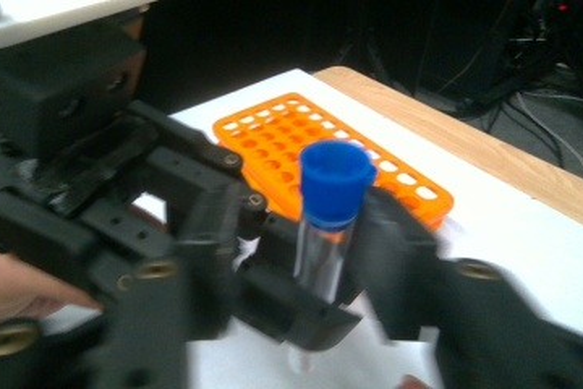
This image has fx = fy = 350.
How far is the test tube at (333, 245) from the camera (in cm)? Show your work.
True size ≈ 4.1 cm
Edge pixels: (331, 302), (338, 142)
Size in pixels = √((338 − 331)² + (302 − 142)²) = 160 px
Distance = focal length × true size / size in pixels = 350 × 4.1 / 160 = 9.0 cm
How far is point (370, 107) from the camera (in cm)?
52.8
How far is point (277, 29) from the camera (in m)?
1.227
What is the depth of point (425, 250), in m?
0.082
